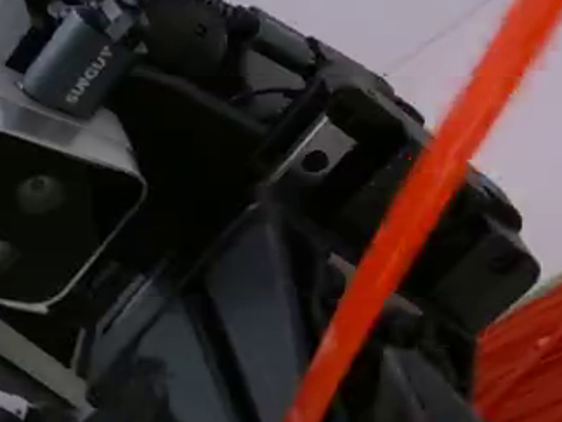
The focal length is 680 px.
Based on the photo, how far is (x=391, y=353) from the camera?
93 millimetres

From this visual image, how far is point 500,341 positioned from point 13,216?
41.9 cm

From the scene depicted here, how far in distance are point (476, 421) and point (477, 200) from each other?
0.093 metres

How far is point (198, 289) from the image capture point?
0.496 feet

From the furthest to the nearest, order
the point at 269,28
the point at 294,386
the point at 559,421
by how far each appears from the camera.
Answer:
1. the point at 559,421
2. the point at 269,28
3. the point at 294,386

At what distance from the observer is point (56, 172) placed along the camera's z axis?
0.426ft

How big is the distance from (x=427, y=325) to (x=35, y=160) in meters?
0.091

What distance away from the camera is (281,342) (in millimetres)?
127

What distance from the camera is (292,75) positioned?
0.195 meters

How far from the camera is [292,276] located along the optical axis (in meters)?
0.135

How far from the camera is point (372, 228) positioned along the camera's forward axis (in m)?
0.158

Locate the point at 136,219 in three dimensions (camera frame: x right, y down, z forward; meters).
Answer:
(-0.035, 0.002, 0.165)

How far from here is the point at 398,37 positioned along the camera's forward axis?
81.0cm

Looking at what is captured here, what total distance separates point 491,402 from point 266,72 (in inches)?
13.72

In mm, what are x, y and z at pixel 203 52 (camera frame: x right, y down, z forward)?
(-22, -45, 189)

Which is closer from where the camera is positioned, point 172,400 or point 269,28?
point 172,400

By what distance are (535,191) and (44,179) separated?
501 millimetres

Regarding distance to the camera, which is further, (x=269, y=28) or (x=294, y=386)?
(x=269, y=28)

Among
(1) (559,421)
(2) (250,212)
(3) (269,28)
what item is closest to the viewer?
(2) (250,212)

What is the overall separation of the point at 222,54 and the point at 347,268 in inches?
3.06

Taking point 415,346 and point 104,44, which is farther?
point 415,346

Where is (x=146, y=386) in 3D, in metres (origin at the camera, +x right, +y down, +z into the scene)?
(-0.016, 0.021, 0.084)

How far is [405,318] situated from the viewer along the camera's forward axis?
0.505 feet
